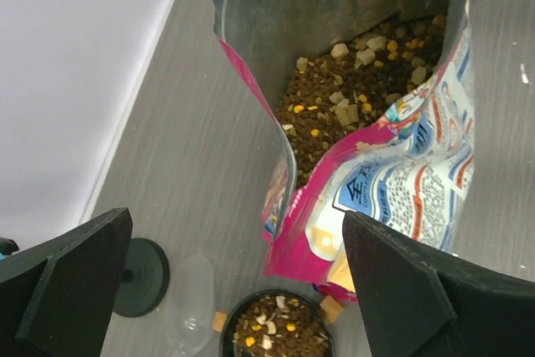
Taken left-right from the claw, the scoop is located 0.066 m left.
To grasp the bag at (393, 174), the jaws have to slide right.
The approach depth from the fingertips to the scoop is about 0.106 m.
